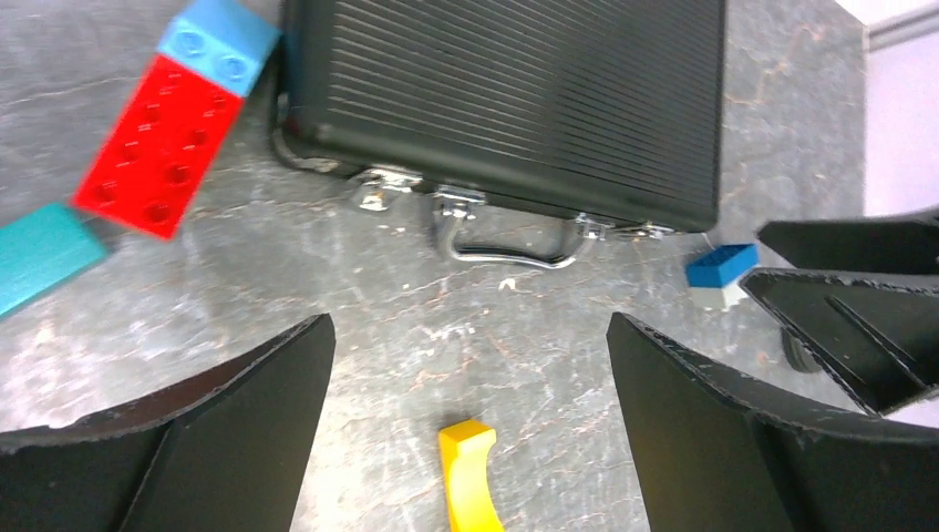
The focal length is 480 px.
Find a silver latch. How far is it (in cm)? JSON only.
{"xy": [385, 183], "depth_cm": 22.7}
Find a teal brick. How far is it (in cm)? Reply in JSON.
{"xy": [50, 248], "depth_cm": 17.7}
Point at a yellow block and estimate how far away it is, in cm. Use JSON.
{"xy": [467, 438], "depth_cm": 27.7}
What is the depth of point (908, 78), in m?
0.633
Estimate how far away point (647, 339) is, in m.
0.119
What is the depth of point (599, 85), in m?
0.277
